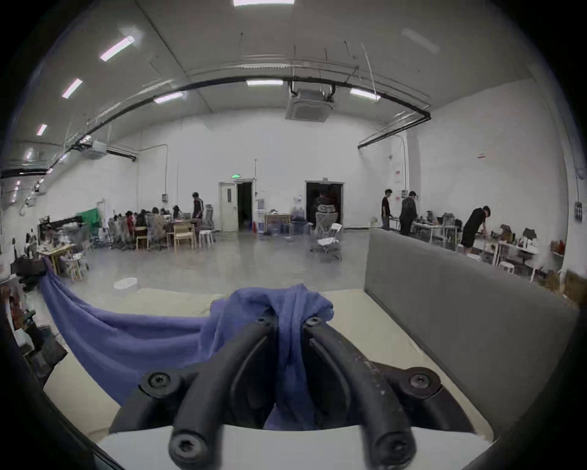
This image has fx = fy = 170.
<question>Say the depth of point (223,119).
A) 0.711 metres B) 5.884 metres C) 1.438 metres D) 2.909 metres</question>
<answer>B</answer>
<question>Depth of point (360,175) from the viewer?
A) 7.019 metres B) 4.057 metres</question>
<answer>A</answer>
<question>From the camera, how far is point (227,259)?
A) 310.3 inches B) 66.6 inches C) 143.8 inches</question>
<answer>C</answer>
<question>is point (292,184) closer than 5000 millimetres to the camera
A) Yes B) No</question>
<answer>B</answer>
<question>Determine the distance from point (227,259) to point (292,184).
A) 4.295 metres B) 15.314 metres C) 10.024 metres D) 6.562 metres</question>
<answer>A</answer>
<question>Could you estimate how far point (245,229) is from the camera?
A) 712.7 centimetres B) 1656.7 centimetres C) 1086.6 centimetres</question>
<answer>A</answer>
